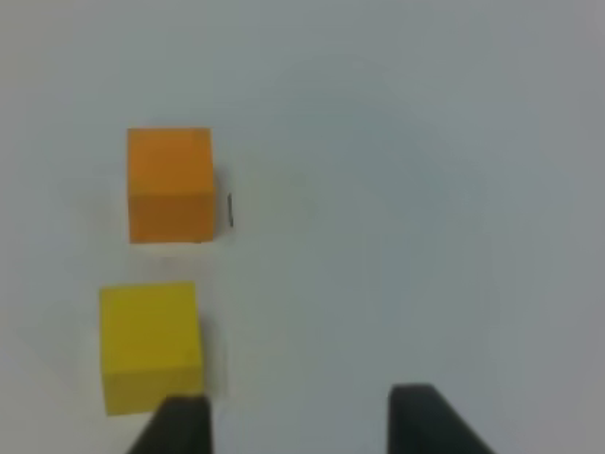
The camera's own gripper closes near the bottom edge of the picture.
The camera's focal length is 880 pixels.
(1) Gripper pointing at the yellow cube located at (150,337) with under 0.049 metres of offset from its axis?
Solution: no
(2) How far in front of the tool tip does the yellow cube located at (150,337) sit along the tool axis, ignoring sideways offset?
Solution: 0.206 metres
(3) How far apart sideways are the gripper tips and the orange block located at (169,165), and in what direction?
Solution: 0.043 metres left
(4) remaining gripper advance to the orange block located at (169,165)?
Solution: 0.279 metres
